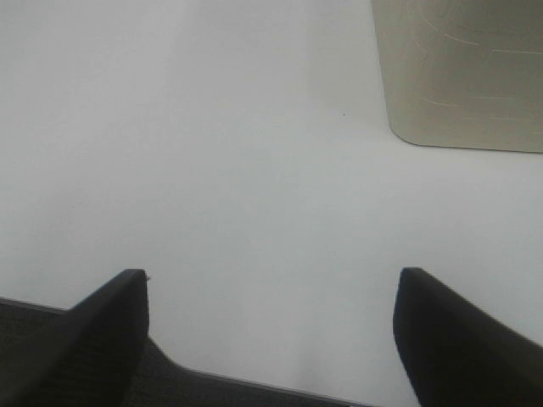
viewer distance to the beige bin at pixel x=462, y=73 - 13in
